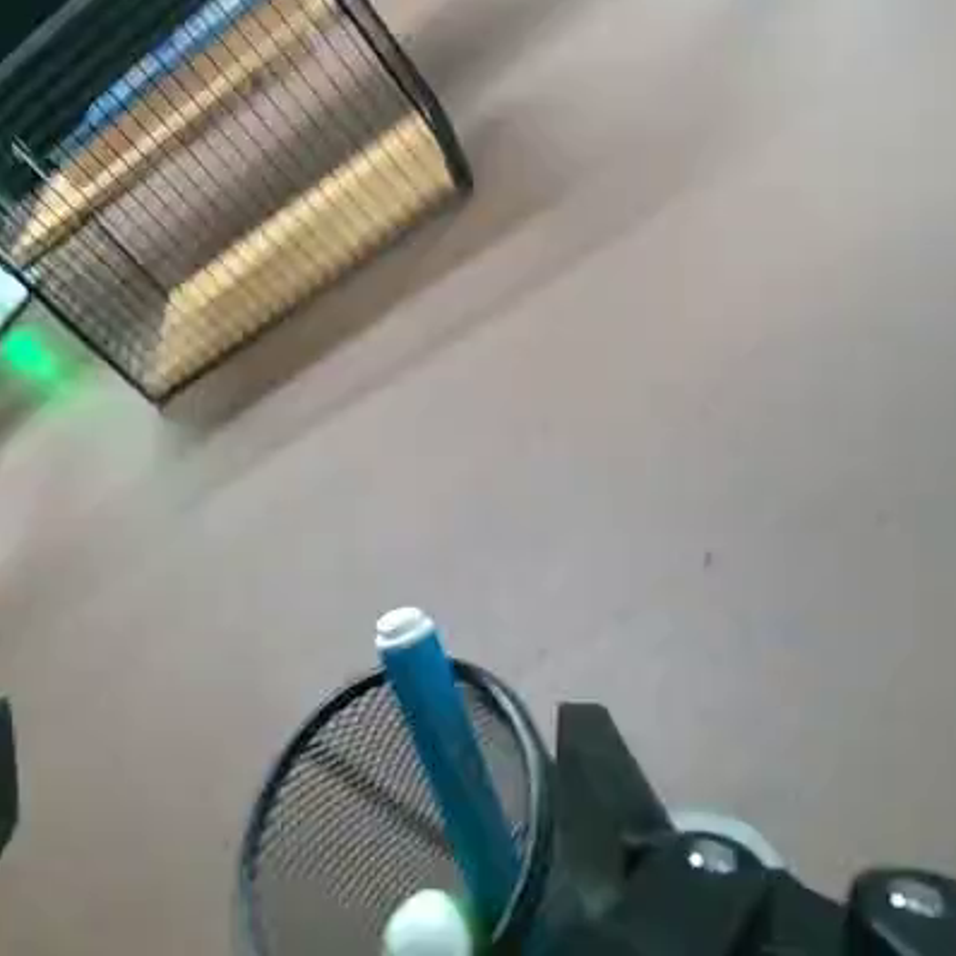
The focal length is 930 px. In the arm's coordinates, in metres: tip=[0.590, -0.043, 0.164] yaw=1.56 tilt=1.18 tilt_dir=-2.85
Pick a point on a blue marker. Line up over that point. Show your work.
Blue marker: at (421, 678)
Where the gripper would land: (522, 896)
Error right in the image ~ -0.009 m
Error up in the image ~ 0.047 m
Image right, in the arm's axes = (cos(yaw), sin(yaw)) = (cos(1.56), sin(1.56)) = (0.011, 1.000)
Image up, in the arm's axes = (-sin(yaw), cos(yaw)) = (-1.000, 0.011)
Move = error right * image right + error up * image up = -0.009 * (0.011, 1.000) + 0.047 * (-1.000, 0.011) = (-0.047, -0.008) m
Target = tip + move = (0.590, -0.043) + (-0.047, -0.008) = (0.543, -0.051) m
Length of the move = sqrt((-0.047)**2 + (-0.008)**2) = 0.048 m
Already lined up (within 0.02 m)? 0.048 >= 0.02, so no
